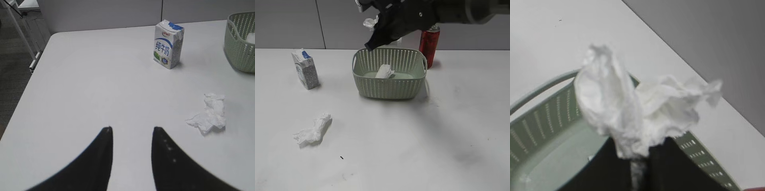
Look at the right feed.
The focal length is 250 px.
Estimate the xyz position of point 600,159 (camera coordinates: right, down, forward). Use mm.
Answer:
(-12, 20, 82)

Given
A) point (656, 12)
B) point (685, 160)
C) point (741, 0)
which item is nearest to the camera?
point (685, 160)

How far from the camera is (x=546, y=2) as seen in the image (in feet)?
1.447

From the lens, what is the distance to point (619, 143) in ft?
0.297

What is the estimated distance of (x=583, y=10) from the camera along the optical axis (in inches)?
17.96

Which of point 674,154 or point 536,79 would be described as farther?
point 536,79

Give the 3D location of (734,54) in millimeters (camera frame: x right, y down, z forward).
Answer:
(163, -69, 424)

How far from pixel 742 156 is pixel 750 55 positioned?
0.546ft

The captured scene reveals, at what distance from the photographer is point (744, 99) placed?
0.463m

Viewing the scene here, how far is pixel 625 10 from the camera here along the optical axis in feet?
1.589

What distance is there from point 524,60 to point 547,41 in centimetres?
5.0

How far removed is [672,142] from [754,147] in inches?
15.82

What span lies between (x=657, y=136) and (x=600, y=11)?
0.417 meters

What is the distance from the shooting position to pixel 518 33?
40.2 centimetres

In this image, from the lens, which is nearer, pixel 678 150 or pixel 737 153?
pixel 678 150

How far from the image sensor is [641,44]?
46.5 cm

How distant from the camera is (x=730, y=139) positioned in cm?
43.4

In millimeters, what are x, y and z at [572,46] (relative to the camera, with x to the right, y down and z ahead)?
(-107, -82, 418)

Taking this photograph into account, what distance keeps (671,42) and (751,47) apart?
0.487 feet

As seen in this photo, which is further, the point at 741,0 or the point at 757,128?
the point at 757,128

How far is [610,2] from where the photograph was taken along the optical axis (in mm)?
482

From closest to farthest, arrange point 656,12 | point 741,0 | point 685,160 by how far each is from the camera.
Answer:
point 685,160 → point 741,0 → point 656,12

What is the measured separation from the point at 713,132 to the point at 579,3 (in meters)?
0.331
